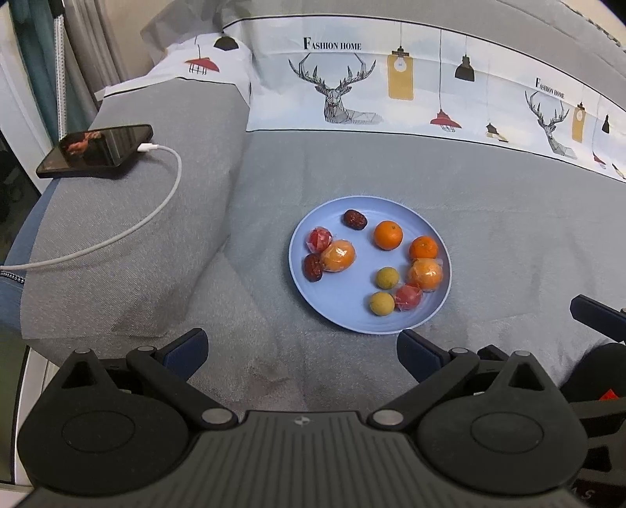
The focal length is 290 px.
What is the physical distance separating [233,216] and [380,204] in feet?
0.677

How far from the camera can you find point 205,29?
1.659ft

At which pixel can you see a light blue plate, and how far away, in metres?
(337, 313), 0.315 metres

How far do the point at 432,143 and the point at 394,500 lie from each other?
0.594 metres

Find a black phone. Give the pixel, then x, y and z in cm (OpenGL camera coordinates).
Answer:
(96, 151), at (-22.4, 11.9, -23.6)

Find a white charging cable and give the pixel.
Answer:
(110, 241)

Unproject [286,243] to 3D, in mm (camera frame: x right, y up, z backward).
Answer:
(-24, 24, -373)

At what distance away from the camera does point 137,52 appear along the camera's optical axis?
2.108 feet

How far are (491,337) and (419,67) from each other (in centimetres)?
57.8

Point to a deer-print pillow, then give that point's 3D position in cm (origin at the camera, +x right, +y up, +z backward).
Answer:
(391,90), at (19.3, 38.4, -54.9)

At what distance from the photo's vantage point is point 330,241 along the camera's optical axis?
1.137ft

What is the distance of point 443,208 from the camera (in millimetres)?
410

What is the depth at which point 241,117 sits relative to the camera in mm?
417

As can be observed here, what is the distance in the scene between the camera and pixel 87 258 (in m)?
0.188

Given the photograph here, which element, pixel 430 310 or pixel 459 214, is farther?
pixel 459 214

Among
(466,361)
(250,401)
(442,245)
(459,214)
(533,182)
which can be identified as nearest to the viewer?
(466,361)

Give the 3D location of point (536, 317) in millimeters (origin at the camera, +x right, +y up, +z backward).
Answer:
(312, -75, -296)

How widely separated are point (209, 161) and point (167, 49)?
0.414 m

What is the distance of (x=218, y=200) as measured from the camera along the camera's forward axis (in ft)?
1.003

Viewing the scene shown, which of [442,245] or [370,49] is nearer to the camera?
[442,245]

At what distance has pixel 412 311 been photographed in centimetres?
31.3
